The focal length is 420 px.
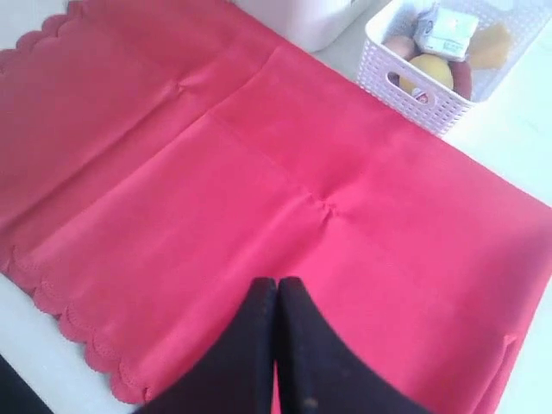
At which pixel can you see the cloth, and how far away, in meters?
(216, 172), 0.449 meters

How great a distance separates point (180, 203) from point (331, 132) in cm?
18.6

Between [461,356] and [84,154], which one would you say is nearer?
[461,356]

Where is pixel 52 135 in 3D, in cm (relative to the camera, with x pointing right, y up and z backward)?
(-23.4, 5.7, -45.2)

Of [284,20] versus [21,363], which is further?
[284,20]

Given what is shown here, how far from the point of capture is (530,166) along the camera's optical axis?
497mm

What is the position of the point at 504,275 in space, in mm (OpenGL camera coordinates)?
(226, -84, -421)

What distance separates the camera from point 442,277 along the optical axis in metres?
0.418

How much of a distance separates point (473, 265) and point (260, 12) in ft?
1.233

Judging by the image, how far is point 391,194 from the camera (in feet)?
1.488

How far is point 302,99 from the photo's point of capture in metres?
0.500

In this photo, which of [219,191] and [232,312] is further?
[219,191]

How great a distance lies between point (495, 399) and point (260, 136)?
0.334m

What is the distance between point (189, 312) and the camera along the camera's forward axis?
384 millimetres

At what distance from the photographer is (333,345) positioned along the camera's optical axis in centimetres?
8.2

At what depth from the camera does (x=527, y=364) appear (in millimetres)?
392

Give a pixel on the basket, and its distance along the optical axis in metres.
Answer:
(405,81), 0.455 metres

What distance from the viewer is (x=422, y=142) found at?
1.579 ft

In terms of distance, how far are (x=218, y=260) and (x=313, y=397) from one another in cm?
35.0
